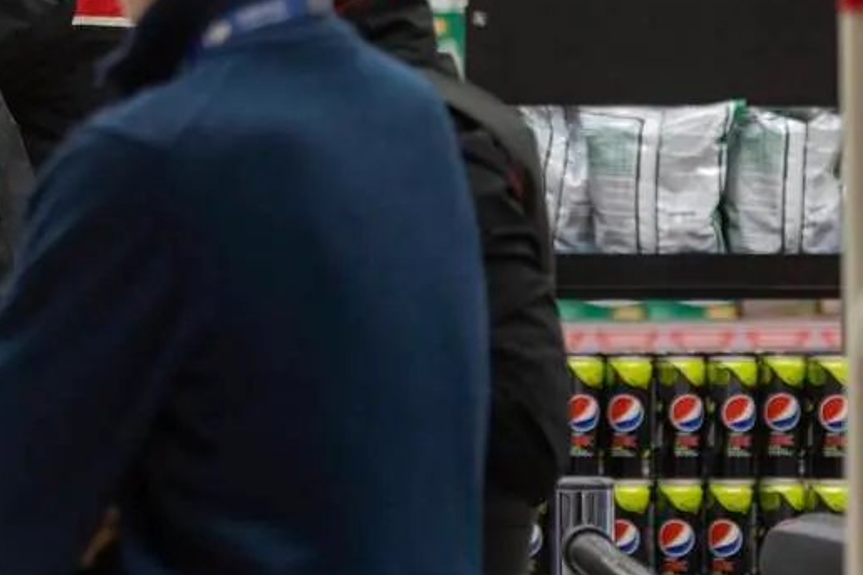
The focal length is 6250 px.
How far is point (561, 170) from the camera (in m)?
8.508
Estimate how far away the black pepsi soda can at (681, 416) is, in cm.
914.1
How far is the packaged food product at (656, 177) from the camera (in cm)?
846.1
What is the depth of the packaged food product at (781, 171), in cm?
846.1
